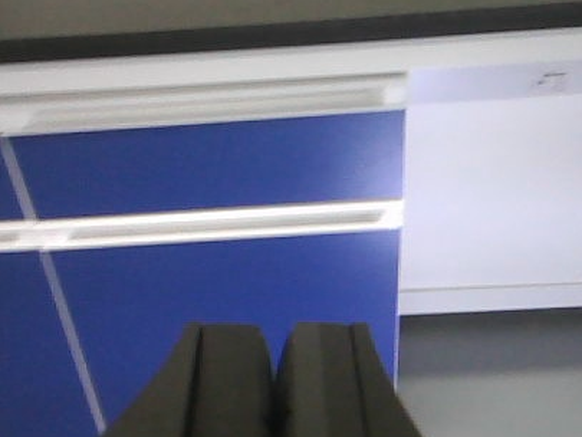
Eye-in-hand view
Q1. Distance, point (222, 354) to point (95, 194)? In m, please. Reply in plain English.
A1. The straight-line distance between point (222, 354) and point (95, 194) is 0.631 meters.

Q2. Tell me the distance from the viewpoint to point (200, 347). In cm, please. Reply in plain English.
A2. Point (200, 347) is at a depth of 11.4 centimeters.

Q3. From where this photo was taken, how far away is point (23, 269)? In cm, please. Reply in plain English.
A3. The camera is separated from point (23, 269) by 77.0 centimeters.

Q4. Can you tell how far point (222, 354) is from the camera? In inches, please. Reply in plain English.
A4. Point (222, 354) is at a depth of 4.4 inches.

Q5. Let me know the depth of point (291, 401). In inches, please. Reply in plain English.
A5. The z-distance from the camera to point (291, 401) is 3.9 inches.

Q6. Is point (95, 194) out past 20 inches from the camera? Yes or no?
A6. yes

